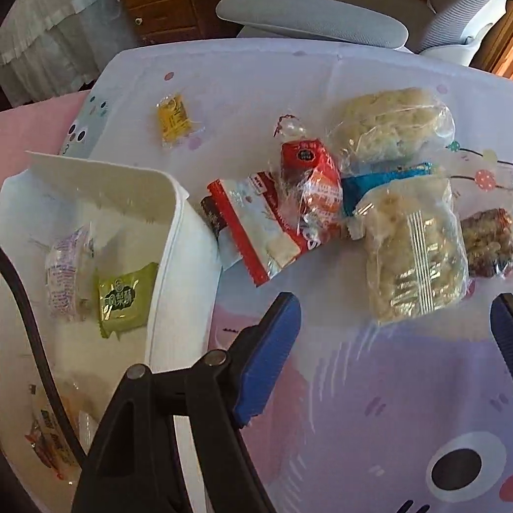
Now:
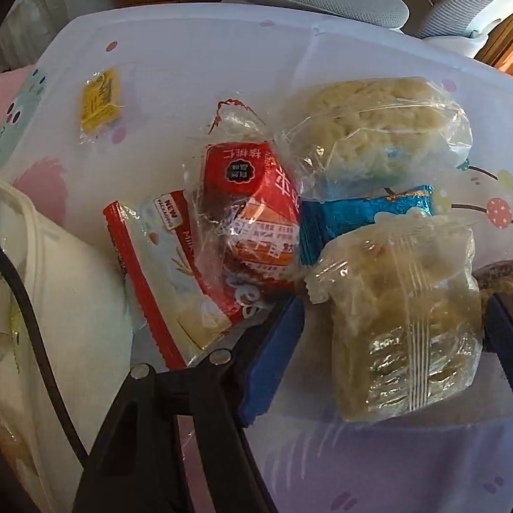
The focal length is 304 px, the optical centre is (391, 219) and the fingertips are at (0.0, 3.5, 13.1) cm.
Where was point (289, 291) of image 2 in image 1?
[337, 231]
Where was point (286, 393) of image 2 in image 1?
[334, 306]
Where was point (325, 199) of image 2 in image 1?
[357, 174]
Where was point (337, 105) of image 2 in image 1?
[360, 112]
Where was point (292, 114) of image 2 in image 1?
[330, 121]
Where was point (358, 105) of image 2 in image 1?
[374, 111]
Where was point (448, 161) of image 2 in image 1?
[439, 144]
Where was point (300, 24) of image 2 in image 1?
[323, 52]
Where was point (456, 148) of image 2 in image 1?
[442, 134]
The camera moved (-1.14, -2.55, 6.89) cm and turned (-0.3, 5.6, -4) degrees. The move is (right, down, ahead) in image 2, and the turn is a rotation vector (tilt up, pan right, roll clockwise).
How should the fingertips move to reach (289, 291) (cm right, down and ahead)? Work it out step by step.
In image 1: (337, 231)
Lens distortion: small
With the camera's turn undone = (337, 231) rotated by (0.3, -5.6, 4) degrees = (305, 225)
Disparity in y = 225 - 291 = -66 px
Pixels from centre = 225 - 219 = 6 px
Depth = (focal length * move down - pixels from centre * move ahead) / disparity = (304 * (-2.55) - 6 * 6.89) / (-66) = (-775.2 - 41.34) / (-66) = -816.54 / (-66) = 12.4 cm
Right of the camera ≈ -4.4 cm
Down from the camera ≈ 3.1 cm
From the fingertips = (right, down, depth) - fingertips = (-4.4, 3.1, 12.4) - (0.0, 3.5, 13.1) = (-4.4, -0.4, -0.7) cm
Between the fingers? maybe
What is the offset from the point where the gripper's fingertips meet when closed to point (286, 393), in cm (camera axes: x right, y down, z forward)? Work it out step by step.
In image 1: (334, 306)
Lens distortion: too large to triangulate
Depth ≈ 12.0 cm
Right of the camera ≈ -5.0 cm
Down from the camera ≈ 8.2 cm
From the fingertips = (right, down, depth) - fingertips = (-5.0, 8.2, 12.0) - (0.0, 3.5, 13.1) = (-5.0, 4.7, -1.1) cm
Between the fingers? no
